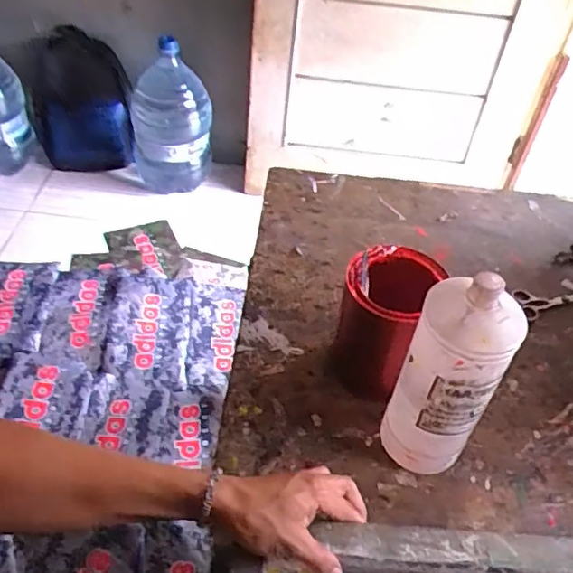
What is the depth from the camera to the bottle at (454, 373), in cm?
54.4
